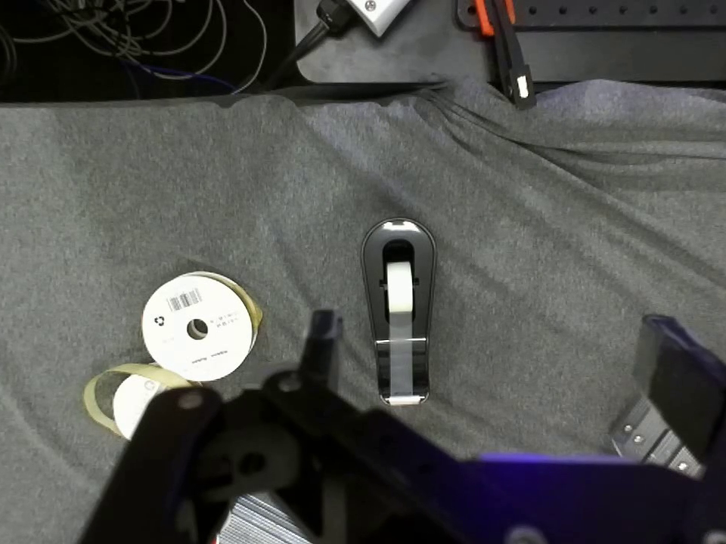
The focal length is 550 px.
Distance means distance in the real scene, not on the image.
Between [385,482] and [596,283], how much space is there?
1.560 feet

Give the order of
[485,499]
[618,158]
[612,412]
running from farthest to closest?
[612,412] > [618,158] > [485,499]

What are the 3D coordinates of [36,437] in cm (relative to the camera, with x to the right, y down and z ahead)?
(-31.9, 16.3, 56.2)

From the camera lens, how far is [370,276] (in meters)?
0.475

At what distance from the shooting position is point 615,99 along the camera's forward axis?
18.53 inches

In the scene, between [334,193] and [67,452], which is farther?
[67,452]

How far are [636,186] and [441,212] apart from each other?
17.6 cm

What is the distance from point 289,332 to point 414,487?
0.457 meters

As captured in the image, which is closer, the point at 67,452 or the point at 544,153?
the point at 544,153

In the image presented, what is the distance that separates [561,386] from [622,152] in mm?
226

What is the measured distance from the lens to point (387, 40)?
18.90 inches

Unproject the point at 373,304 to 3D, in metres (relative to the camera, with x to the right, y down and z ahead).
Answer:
(0.009, 0.028, 0.479)

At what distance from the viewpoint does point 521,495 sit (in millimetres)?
82

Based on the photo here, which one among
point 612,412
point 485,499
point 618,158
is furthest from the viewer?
point 612,412

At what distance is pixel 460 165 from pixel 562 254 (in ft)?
0.410

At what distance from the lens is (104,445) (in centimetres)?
55.6

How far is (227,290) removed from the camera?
1.676 ft

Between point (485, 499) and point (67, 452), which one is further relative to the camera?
point (67, 452)

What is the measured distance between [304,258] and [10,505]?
0.391 meters

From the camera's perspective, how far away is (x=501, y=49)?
0.460 meters

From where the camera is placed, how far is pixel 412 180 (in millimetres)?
497

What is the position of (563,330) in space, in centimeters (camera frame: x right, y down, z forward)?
(19.0, 5.6, 51.6)

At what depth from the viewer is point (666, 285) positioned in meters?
0.502
